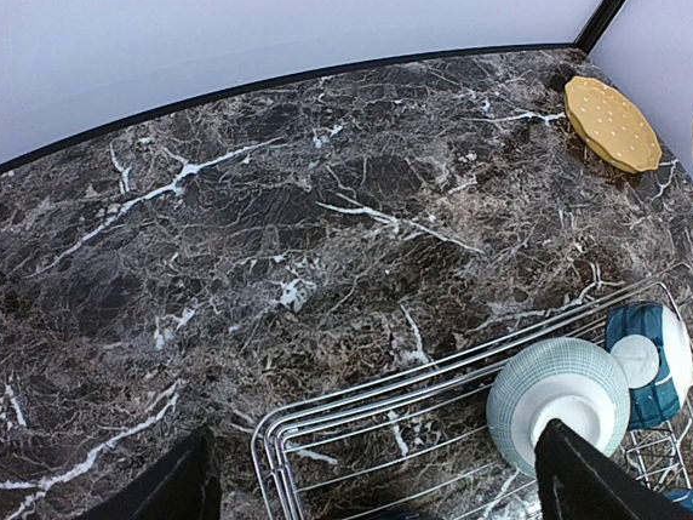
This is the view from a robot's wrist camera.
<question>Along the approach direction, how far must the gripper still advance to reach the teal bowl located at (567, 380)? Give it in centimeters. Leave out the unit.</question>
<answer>11.6</answer>
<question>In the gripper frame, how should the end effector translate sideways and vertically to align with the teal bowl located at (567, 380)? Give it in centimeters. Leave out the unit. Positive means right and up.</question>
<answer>[12.5, -9.8]</answer>
